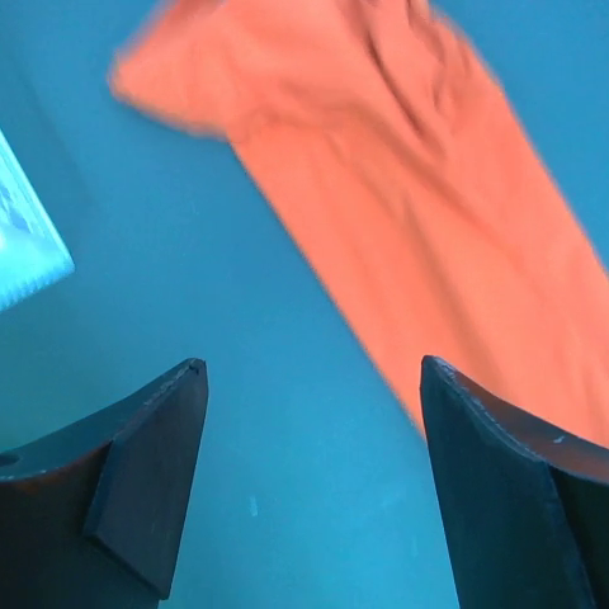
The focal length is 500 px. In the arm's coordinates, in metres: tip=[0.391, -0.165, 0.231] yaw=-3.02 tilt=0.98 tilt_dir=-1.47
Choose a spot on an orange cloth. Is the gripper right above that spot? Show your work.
Orange cloth: pixel (385, 146)
Going straight down, the gripper lands at: (308, 362)
Offset right in the image ≈ 0.057 m
Offset up in the image ≈ 0.155 m
Image right, in the arm's axes = (cos(yaw), sin(yaw)) = (cos(-3.02), sin(-3.02)) = (-0.993, -0.121)
Image up, in the arm's axes = (-sin(yaw), cos(yaw)) = (0.121, -0.993)
Move = offset right * image right + offset up * image up = 0.057 * (-0.993, -0.121) + 0.155 * (0.121, -0.993) = (-0.038, -0.161) m
Goal = tip + move = (0.391, -0.165) + (-0.038, -0.161) = (0.353, -0.326) m
Distance to move = sqrt((-0.038)^2 + (-0.161)^2) = 0.165 m
Lined up (within 0.02 m)? 0.165 >= 0.02, so no
